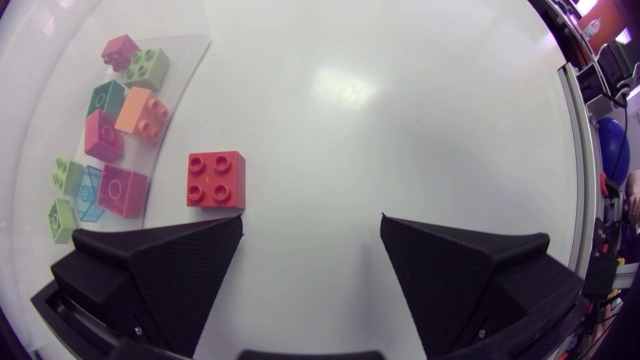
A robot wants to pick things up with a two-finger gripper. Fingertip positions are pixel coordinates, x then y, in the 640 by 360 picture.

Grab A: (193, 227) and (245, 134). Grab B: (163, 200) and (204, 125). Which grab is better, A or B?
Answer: A

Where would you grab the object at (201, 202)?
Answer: [[183, 182], [261, 182]]

